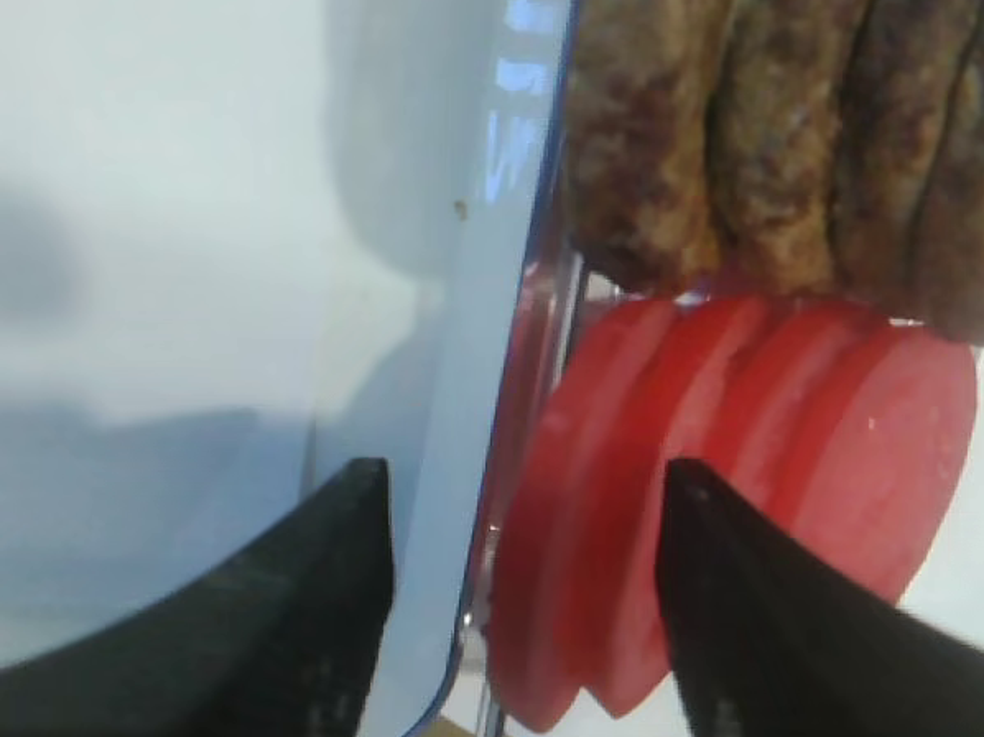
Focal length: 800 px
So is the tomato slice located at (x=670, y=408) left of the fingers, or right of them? Going by the photo, right.
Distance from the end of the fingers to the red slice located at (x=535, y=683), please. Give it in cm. approx 3.8 centimetres
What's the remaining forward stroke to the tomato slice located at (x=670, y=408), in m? The tomato slice located at (x=670, y=408): 0.019 metres.
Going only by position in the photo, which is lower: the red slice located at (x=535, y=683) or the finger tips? In the photo, the red slice located at (x=535, y=683) appears lower than the finger tips.
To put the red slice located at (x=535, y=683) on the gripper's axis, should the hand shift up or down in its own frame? Go down.
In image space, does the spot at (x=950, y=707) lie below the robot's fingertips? Yes.
